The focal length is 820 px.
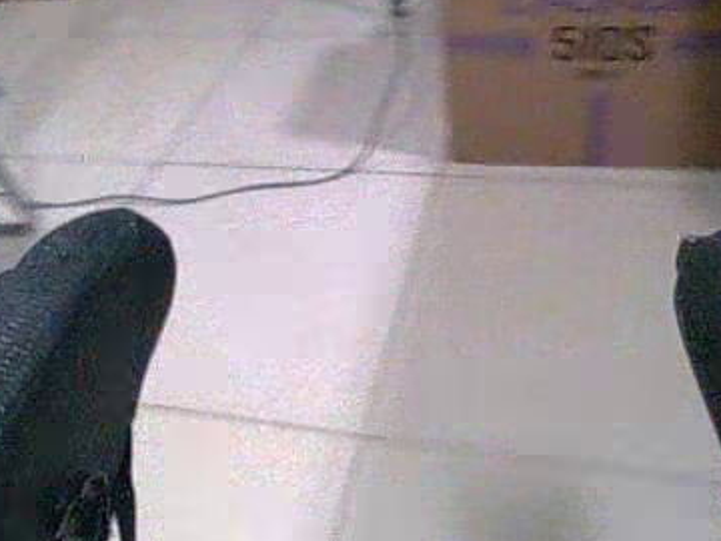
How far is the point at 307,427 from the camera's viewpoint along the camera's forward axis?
3.450 feet

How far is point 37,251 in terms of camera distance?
0.083 meters

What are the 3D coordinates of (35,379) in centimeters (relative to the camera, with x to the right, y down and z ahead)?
(-2.6, 0.9, 6.7)

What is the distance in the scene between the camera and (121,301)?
8.4cm

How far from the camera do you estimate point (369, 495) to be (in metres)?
0.977

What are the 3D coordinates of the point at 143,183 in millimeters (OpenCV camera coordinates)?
(-394, -159, 1478)

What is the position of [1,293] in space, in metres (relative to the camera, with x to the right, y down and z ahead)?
(-0.033, 0.002, 0.076)

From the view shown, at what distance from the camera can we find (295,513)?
3.191 ft

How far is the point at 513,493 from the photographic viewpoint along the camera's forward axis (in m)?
0.953

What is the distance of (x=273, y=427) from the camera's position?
1.058m

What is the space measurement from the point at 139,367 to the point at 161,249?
1.5cm

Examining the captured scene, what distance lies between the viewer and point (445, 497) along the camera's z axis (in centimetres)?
96.2

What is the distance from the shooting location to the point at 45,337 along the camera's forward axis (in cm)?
7.0

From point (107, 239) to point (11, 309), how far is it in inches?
0.61
